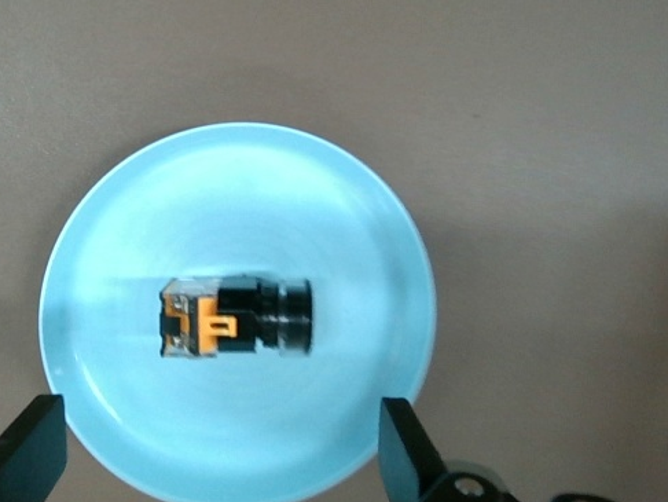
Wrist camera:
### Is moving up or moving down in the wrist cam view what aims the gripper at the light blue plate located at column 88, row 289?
Up

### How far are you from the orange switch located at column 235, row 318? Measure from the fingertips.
67 millimeters

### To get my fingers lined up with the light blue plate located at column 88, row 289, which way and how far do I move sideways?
69 millimeters to the left

